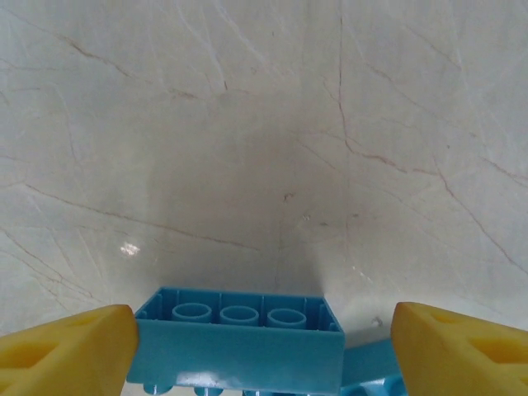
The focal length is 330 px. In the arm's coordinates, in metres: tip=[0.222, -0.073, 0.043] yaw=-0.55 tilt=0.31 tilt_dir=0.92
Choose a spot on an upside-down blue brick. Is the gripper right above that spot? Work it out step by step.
Upside-down blue brick: pixel (239, 351)
Spot straight below the gripper: (258, 282)
Error right in the picture: about -0.006 m
Error up in the picture: about -0.009 m
Picture right, in the arm's axes = (cos(yaw), sin(yaw)) = (cos(-0.55), sin(-0.55)) = (0.853, -0.523)
Picture up, in the arm's axes = (-sin(yaw), cos(yaw)) = (0.523, 0.853)
Move = error right * picture right + error up * picture up = -0.006 * (0.853, -0.523) + (-0.009) * (0.523, 0.853) = (-0.010, -0.005) m
New position = tip + move = (0.222, -0.073) + (-0.010, -0.005) = (0.212, -0.078) m
Distance to move = sqrt((-0.010)^2 + (-0.005)^2) = 0.011 m
Lined up (within 0.02 m)? 0.011 < 0.02, so yes
